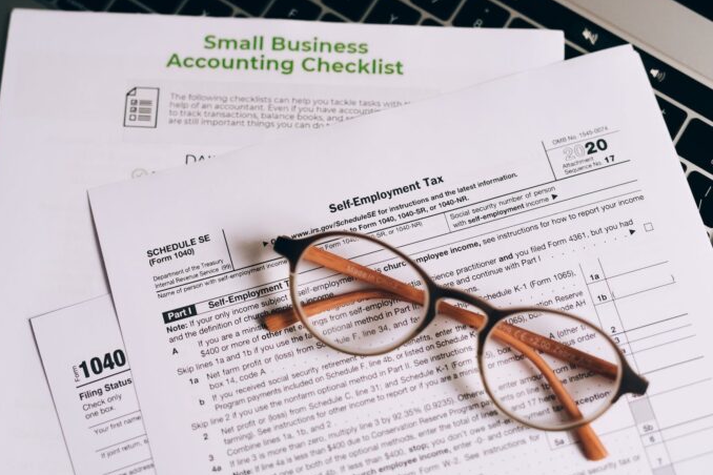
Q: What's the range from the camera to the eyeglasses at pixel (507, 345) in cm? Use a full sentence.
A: The eyeglasses at pixel (507, 345) lies at roughly 32.0 cm from the camera.
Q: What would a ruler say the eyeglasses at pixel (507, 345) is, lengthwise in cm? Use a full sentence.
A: End to end, the eyeglasses at pixel (507, 345) spans about 12.8 cm.
